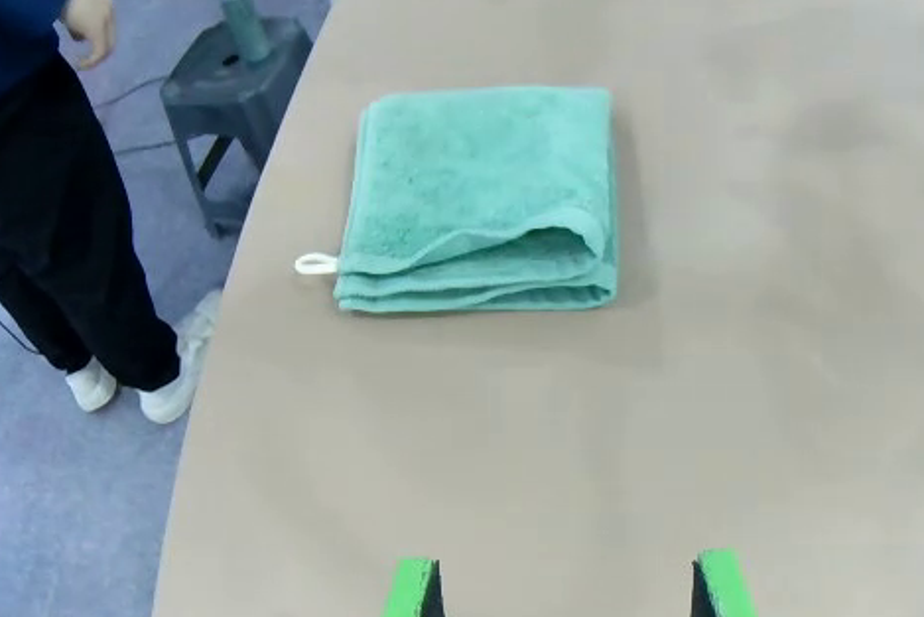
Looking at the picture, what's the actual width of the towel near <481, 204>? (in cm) About 17.1 cm.
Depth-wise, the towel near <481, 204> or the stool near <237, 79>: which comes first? The towel sits closer.
